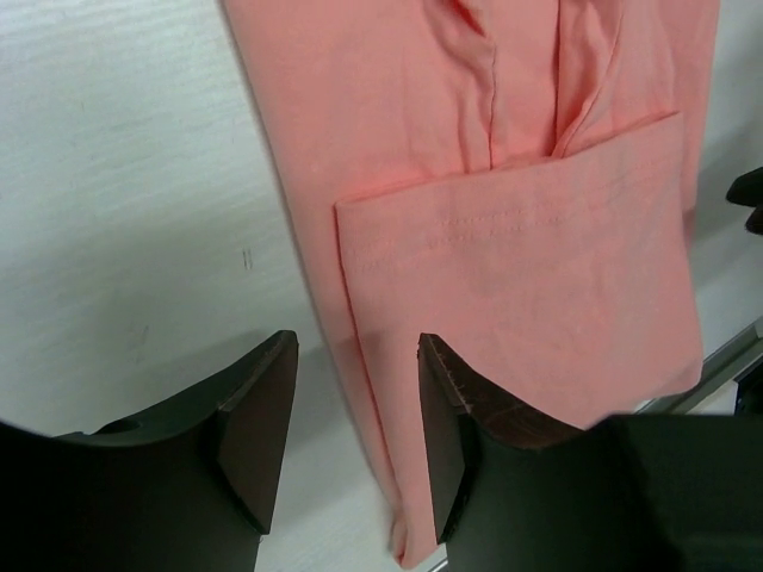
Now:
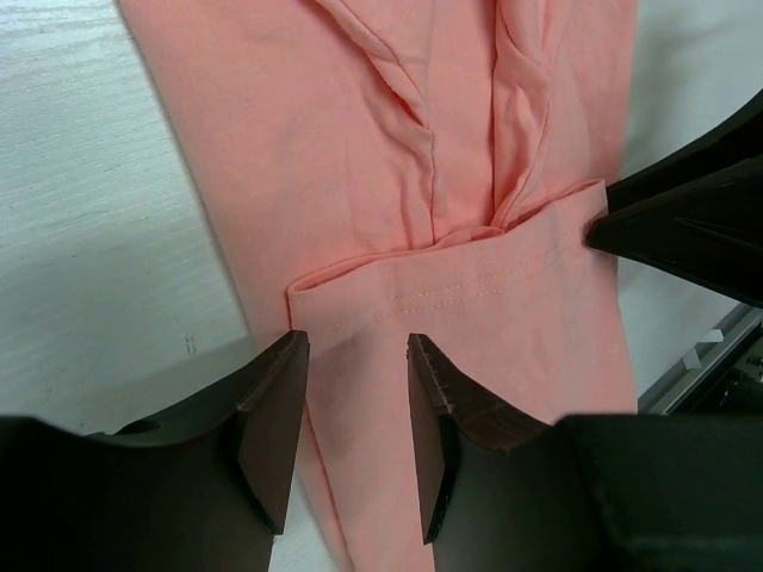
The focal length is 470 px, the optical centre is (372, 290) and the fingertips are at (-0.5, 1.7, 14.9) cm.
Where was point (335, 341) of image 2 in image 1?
[385, 261]
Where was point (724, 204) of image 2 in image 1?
out of view
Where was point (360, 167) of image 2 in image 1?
[417, 82]
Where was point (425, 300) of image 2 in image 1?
[480, 226]
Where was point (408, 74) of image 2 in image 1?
out of view
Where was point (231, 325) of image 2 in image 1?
[282, 240]
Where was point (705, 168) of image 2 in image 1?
out of view
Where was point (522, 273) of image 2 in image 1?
[584, 203]
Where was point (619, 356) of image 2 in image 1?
[687, 303]
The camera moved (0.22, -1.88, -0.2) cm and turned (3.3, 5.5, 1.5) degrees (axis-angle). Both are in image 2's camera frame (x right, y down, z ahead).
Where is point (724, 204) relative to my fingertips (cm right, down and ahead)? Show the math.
Match in image 1: out of view, so can't triangulate
Estimated depth ≈ 20.5 cm
Right of the camera ≈ 15.6 cm
Down from the camera ≈ -3.8 cm
Offset = (right, down, depth) − fingertips = (15.6, -3.8, 20.5) − (-0.5, 1.7, 14.9) = (16.1, -5.5, 5.6) cm
Between the fingers? no
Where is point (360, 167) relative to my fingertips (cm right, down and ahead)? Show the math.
Match in image 1: (417, 82)
Lens distortion: small
With the camera's turn undone = (417, 82) rotated by (-3.3, -5.5, -1.5) degrees = (366, 114)
Shift in y = 114 − 167 = -53 px
Pixels from centre = 114 − 290 = -176 px
Depth = (focal length × move down − pixels from centre × move ahead) / shift = (470 × (-1.88) − (-176) × (-0.2)) / (-53) = (-883.6 − 35.2) / (-53) = -918.8 / (-53) = 17.3 cm
Right of the camera = (x − centre x) × depth / focal length = (360 − 372) × 17.3 / 470 = -0.4 cm
Down from the camera = (y − centre y) × depth / focal length = (167 − 290) × 17.3 / 470 = -4.5 cm
Offset = (right, down, depth) − fingertips = (-0.4, -4.5, 17.3) − (-0.5, 1.7, 14.9) = (0.1, -6.2, 2.4) cm
Between the fingers? no
